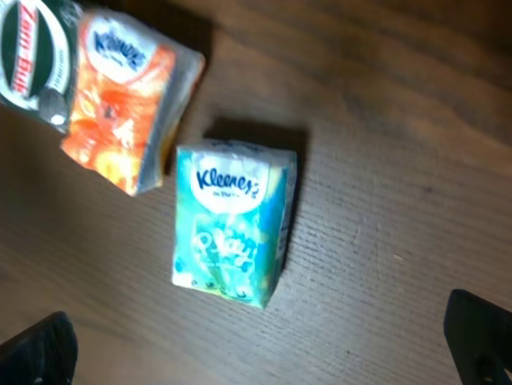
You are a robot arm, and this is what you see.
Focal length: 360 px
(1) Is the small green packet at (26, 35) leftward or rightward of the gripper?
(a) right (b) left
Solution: (b)
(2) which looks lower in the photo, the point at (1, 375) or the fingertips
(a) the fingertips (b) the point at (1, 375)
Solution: (b)
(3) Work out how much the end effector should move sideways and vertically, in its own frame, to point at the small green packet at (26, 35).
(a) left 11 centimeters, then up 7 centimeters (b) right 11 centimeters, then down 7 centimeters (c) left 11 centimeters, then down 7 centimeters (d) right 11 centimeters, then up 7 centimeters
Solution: (a)
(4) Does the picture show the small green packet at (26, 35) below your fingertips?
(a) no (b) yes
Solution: (a)
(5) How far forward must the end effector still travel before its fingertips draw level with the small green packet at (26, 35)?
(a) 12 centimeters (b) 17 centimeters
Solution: (a)
